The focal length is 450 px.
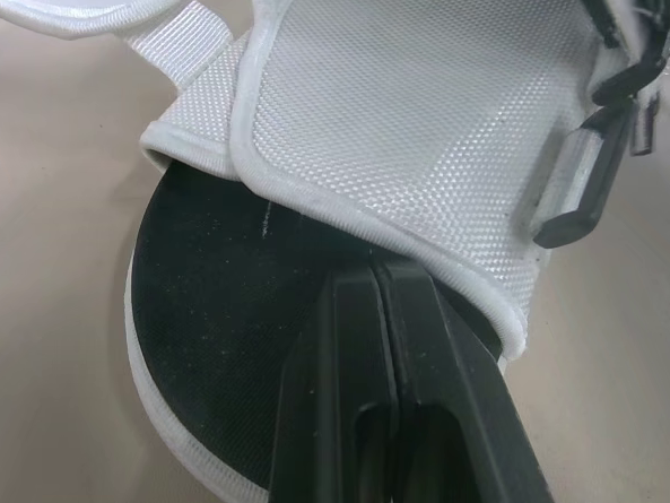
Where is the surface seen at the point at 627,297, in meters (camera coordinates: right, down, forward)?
(0.088, 0.014, 0.132)

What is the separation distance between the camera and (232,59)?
10.5 cm

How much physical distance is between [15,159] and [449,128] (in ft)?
0.467

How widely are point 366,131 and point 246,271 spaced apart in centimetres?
4.1

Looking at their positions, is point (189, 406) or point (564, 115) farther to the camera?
point (564, 115)

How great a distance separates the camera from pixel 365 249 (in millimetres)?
98

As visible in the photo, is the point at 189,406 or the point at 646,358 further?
the point at 646,358

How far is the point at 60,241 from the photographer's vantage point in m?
0.130

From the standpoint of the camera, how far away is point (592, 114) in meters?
0.103

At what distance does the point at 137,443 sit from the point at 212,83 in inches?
3.23

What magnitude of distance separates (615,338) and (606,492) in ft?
0.141

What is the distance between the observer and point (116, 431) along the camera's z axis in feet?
0.305

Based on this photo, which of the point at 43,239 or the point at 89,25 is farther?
the point at 43,239

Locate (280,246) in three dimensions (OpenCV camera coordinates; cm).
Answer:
(-1.2, -0.1, 10.3)

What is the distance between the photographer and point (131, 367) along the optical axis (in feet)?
0.330

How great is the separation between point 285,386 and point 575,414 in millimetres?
78

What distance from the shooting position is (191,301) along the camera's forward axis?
0.325ft

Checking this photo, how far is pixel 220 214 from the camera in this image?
0.110 metres

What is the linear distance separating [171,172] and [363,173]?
57 millimetres

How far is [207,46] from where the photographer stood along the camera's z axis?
0.112 meters

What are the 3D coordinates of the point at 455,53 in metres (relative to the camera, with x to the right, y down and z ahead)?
(0.031, -0.050, 0.111)
